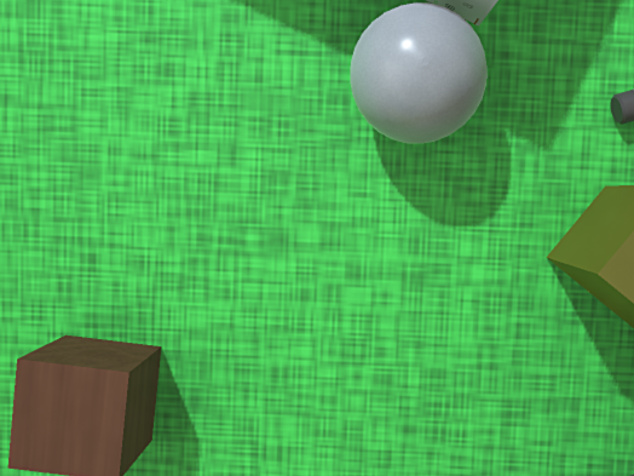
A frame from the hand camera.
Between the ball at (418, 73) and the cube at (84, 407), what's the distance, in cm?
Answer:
18.9 cm
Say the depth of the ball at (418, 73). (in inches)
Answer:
9.8 in
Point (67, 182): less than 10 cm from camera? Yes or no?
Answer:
No
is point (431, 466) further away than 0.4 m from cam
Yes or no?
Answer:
No
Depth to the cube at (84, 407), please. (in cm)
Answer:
27.4 cm
